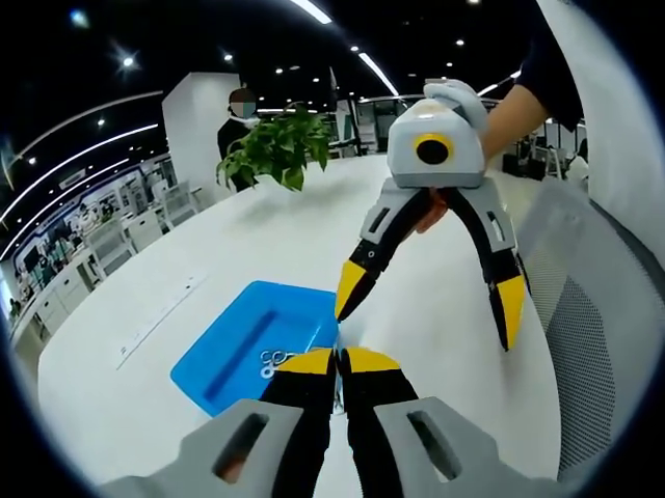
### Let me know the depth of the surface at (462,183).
It's about 14.6 cm away.

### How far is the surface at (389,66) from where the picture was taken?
It's roughly 342.6 cm from the lens.

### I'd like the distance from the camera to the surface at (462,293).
The depth is 26.1 cm.

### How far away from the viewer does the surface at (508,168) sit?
Looks like 369.2 cm.

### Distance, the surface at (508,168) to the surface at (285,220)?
~547.7 cm

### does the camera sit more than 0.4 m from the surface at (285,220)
yep

